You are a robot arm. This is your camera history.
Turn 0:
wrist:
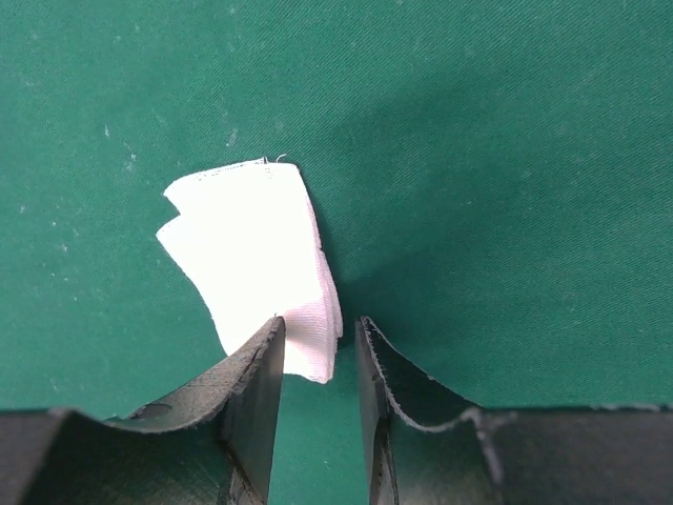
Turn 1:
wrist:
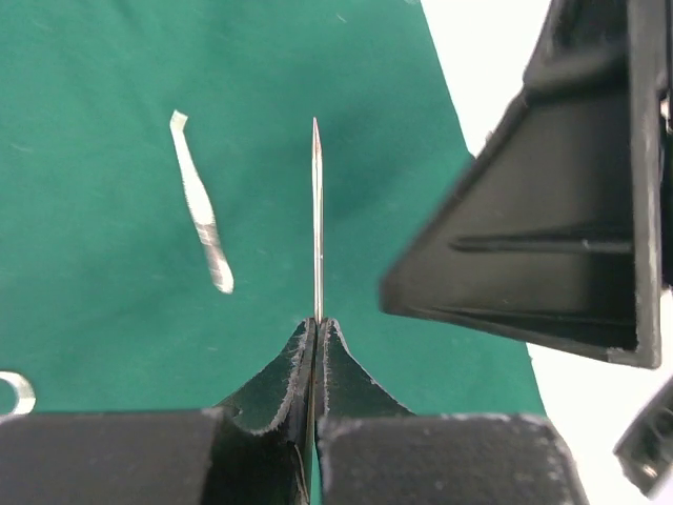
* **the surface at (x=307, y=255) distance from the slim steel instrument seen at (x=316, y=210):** 3 cm.
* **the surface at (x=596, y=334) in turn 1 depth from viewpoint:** 9 cm.
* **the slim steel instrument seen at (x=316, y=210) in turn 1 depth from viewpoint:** 25 cm.
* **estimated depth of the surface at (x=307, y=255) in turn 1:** 26 cm.
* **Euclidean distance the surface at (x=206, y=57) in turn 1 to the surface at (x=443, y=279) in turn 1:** 19 cm.
